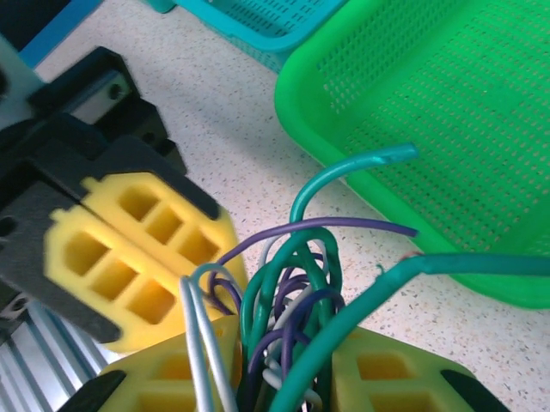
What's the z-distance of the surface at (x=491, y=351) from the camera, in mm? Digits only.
261

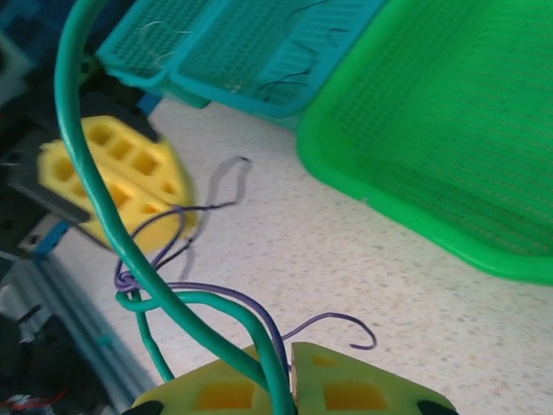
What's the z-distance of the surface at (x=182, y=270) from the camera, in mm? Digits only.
482

